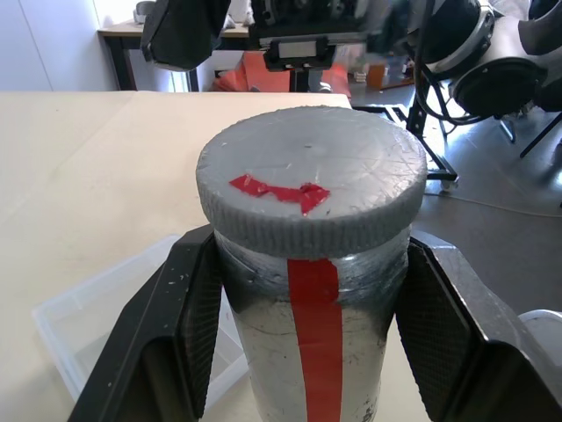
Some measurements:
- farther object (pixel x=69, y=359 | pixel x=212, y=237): Pixel x=69, y=359.
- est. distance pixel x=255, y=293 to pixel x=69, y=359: 213 millimetres.
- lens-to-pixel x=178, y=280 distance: 70 millimetres.
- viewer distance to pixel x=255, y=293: 71 millimetres.
